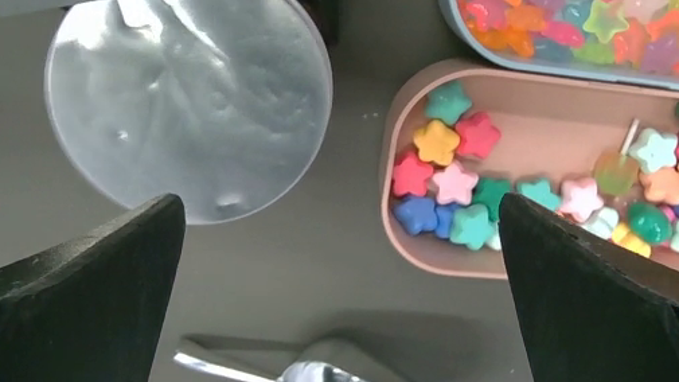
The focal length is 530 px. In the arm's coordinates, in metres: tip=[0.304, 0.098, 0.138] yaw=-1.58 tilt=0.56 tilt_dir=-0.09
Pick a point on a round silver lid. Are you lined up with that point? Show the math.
Round silver lid: pixel (190, 84)
Spot straight below the gripper: (329, 100)
Gap right in the image ≈ -0.046 m
Gap up in the image ≈ 0.030 m
Image right, in the arm's axes = (cos(yaw), sin(yaw)) = (cos(-1.58), sin(-1.58)) = (-0.009, -1.000)
Image up, in the arm's axes = (-sin(yaw), cos(yaw)) = (1.000, -0.009)
Move = gap right × image right + gap up × image up = -0.046 × (-0.009, -1.000) + 0.030 × (1.000, -0.009) = (0.030, 0.046) m
Goal = tip + move = (0.304, 0.098) + (0.030, 0.046) = (0.334, 0.144) m
Distance to move = √(0.030² + 0.046²) = 0.055 m
Lined up (within 0.02 m)? 0.055 ≥ 0.02, so no
